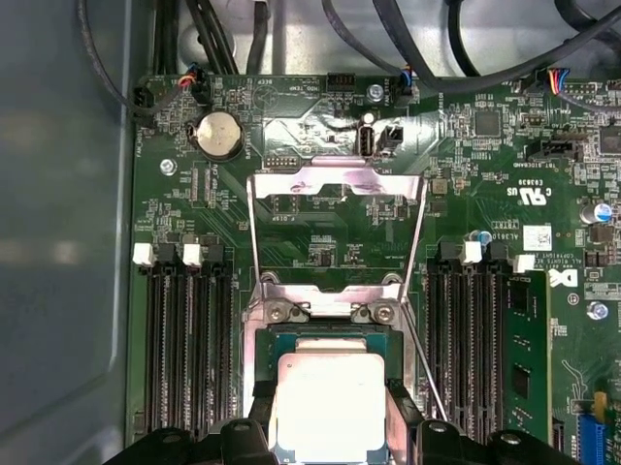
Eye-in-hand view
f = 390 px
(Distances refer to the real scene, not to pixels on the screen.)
Question: I'd like to know the distance between the point at (x=318, y=269) and the point at (x=324, y=307). Reply in plain English.
Answer: It's about 1.7 cm.

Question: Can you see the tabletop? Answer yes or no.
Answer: no

Question: dist the point at (x=211, y=133) to the motherboard at (x=457, y=195)? Reply in plain English.
Answer: Around 11.4 cm, point to point.

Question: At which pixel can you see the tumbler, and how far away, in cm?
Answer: I can't answer that: there isn't a tumbler in the photo.

